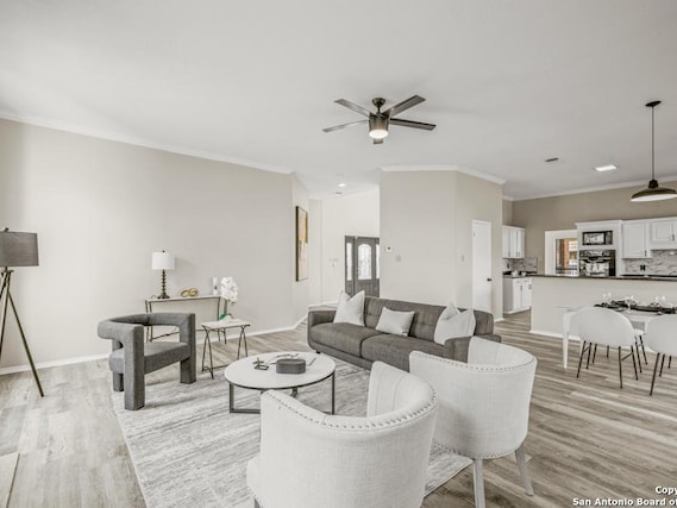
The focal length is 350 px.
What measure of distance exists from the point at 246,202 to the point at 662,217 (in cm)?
812

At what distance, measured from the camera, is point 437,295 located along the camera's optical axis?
20.2 feet

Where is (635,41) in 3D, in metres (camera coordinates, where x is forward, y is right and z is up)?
(2.57, 2.24, 1.60)

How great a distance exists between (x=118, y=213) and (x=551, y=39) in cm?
521

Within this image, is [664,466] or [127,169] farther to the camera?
[127,169]

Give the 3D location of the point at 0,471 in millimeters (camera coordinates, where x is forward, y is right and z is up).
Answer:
(2302, -2101, -1358)

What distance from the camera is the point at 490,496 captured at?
6.41ft

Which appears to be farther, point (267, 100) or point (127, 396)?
point (267, 100)

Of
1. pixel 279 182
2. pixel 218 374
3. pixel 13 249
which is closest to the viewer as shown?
pixel 13 249

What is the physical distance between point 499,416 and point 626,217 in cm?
793

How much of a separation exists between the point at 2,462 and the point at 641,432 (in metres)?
4.50

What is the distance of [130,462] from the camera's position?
2.38m

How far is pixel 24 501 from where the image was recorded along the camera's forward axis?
2.04 metres

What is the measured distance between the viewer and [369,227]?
35.7ft

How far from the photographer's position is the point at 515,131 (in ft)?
14.9

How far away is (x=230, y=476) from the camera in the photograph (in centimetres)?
220

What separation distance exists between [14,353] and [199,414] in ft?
9.57

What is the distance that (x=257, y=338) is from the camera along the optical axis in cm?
585

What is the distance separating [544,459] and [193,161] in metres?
5.55

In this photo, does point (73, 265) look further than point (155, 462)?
Yes

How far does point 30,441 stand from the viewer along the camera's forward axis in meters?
2.69

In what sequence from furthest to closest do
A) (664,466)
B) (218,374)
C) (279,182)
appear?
1. (279,182)
2. (218,374)
3. (664,466)

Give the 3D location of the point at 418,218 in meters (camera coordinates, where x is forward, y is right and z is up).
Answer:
(6.26, 1.43, 0.64)
